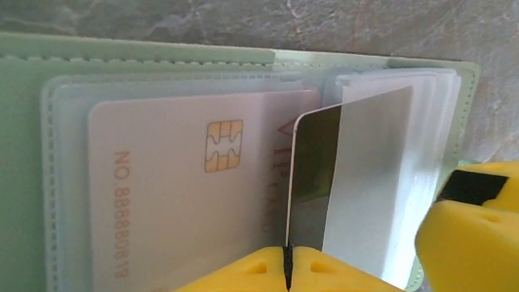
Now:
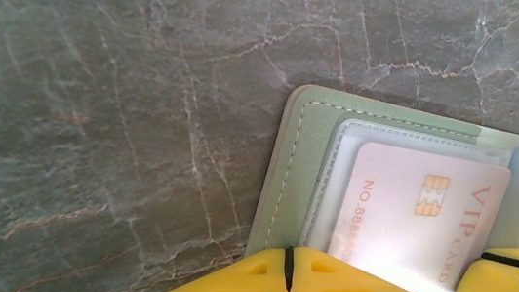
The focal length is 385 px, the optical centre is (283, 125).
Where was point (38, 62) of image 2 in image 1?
out of view
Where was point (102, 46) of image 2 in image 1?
out of view
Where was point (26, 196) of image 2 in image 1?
out of view
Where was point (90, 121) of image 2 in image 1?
out of view
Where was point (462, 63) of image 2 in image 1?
out of view
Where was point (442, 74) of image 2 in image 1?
out of view
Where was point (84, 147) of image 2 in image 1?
out of view
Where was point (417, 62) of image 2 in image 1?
out of view
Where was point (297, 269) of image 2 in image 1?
on the gripper
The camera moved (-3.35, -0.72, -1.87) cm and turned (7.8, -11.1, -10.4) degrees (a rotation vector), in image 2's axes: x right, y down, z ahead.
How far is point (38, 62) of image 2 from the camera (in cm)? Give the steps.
In image 1: out of view, so can't triangulate
Depth by eye ≈ 6.2 cm
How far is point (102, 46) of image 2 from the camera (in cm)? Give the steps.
In image 1: out of view, so can't triangulate
Depth by eye ≈ 6.5 cm
